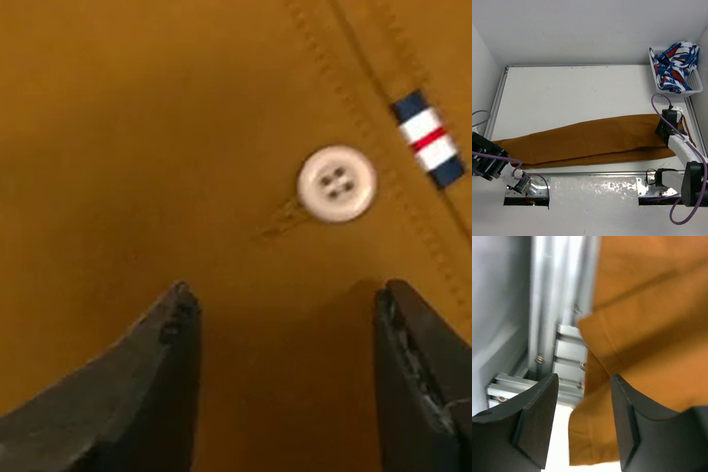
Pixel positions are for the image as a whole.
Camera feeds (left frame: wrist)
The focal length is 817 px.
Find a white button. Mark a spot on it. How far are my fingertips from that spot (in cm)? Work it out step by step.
Where the fingertips would meet: at (271, 305), depth ≈ 14.9 cm
White button: at (337, 180), depth ≈ 15.5 cm
Forward = object depth − fingertip depth = 15.5 − 14.9 = 0.6 cm
Right of the fingertips ≈ 1.2 cm
Down from the fingertips ≈ -2.3 cm
Straight-line distance = √(forward² + right² + down²) = √(0.6² + 1.2² + (-2.3)²) = 2.7 cm
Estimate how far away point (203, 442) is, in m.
0.160
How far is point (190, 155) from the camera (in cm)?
15.5
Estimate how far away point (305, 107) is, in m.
0.154
